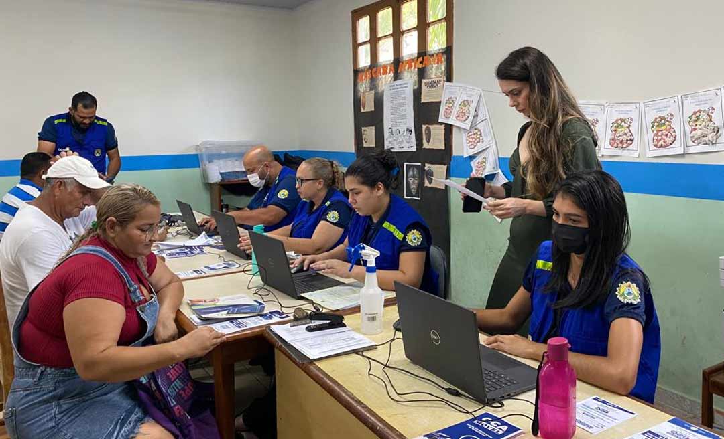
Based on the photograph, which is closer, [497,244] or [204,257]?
[204,257]

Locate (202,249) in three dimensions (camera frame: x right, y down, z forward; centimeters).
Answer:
(-87, 17, 318)

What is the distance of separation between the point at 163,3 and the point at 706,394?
5.25m

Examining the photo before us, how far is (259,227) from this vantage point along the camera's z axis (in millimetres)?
2877

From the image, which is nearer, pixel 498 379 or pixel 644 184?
pixel 498 379

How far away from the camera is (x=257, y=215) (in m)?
3.62

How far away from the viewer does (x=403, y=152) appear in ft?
14.8

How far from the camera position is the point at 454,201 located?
409 centimetres

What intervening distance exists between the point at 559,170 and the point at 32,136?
15.0 feet

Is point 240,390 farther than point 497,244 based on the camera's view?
No

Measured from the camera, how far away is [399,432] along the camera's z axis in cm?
119

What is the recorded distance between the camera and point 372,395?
136 cm

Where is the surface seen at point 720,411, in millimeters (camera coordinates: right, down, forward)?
(1638, 876, 2641)

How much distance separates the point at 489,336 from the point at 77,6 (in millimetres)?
4898

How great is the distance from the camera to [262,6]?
5.87 meters

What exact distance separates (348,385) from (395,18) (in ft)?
12.0

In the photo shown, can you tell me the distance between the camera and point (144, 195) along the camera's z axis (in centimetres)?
170

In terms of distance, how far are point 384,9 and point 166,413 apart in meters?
3.76

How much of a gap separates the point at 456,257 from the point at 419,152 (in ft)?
2.75

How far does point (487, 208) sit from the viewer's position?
7.13 ft

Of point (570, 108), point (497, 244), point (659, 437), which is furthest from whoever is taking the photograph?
point (497, 244)

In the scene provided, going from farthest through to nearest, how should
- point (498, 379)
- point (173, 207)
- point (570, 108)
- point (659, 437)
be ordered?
point (173, 207) > point (570, 108) > point (498, 379) > point (659, 437)

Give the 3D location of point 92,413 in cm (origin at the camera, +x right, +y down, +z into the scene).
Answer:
(-73, 53, 157)
